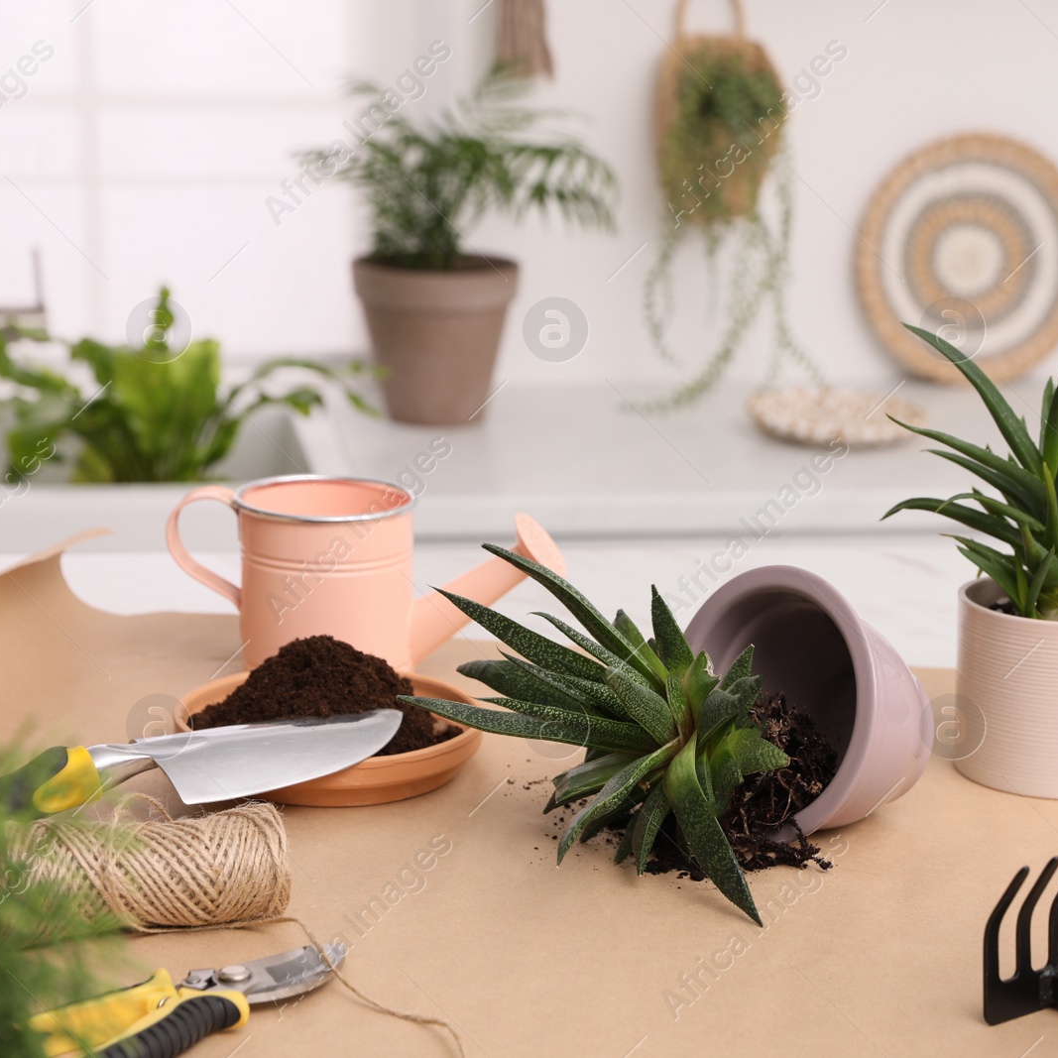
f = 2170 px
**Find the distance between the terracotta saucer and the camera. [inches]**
45.2 in.

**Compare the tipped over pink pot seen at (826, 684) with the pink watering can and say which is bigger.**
The pink watering can.

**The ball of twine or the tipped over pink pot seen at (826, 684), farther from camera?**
The tipped over pink pot.

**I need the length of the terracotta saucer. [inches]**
6.0 in.

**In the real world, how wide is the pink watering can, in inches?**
3.6 in.

